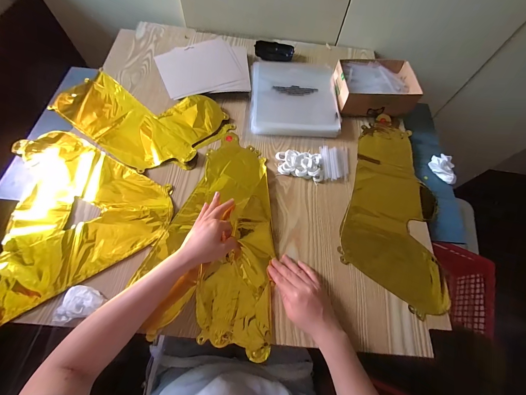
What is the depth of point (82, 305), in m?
0.375
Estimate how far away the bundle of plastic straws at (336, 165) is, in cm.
53.7
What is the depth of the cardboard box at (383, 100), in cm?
60.2
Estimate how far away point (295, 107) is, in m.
0.594
